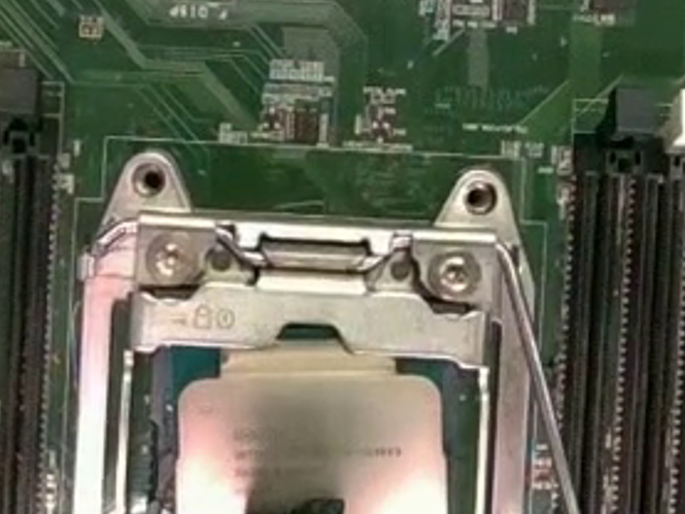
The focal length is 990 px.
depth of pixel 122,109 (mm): 162
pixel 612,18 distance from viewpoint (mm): 169
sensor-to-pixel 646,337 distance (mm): 171
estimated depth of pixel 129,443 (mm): 165
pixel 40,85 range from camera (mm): 146
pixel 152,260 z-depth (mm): 158
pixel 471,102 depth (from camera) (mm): 167
